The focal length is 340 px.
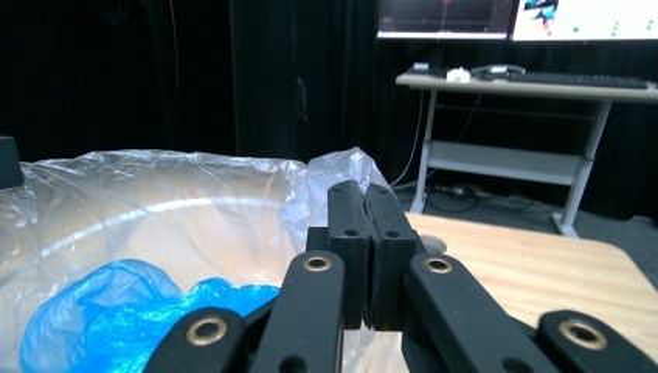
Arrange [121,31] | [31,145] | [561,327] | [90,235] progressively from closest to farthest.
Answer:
[561,327]
[90,235]
[31,145]
[121,31]

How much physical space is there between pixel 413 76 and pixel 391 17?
17.18 inches

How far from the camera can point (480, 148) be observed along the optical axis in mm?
1776

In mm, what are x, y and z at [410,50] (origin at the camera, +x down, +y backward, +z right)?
(-759, -1884, 459)

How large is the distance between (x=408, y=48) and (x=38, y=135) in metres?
1.73

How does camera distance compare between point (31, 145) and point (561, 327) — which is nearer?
point (561, 327)

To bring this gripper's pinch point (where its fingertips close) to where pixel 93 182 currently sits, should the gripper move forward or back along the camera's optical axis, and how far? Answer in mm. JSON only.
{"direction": "forward", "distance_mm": 76}

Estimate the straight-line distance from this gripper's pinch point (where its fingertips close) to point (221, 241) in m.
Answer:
0.12

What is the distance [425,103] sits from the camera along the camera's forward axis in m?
1.93

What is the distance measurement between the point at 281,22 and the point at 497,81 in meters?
0.92

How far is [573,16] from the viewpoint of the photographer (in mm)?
1392

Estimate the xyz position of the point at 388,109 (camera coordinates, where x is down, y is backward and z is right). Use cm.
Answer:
(-46.8, -206.5, 36.9)

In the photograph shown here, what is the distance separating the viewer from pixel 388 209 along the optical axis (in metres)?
0.09

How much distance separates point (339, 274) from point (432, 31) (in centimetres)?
181.1

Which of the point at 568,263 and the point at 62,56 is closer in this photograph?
the point at 568,263

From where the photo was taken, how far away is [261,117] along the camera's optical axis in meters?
1.57

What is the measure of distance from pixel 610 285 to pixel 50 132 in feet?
5.09

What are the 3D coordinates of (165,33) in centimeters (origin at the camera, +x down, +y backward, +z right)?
(-61.2, -134.3, -65.4)

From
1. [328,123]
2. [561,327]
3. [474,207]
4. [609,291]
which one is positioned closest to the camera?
[561,327]

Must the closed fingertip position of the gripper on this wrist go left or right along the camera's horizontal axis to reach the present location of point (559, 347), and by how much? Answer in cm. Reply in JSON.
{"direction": "right", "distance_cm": 2.6}

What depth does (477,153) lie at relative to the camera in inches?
69.93

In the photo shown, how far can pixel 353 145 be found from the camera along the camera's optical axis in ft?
7.56

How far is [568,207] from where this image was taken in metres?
1.63

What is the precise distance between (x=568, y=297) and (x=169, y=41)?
1.53m

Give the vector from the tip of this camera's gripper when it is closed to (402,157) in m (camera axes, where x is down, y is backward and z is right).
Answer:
(-0.184, -2.001, 0.456)

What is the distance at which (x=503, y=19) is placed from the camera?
1.51 m

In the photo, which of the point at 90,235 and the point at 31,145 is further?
the point at 31,145
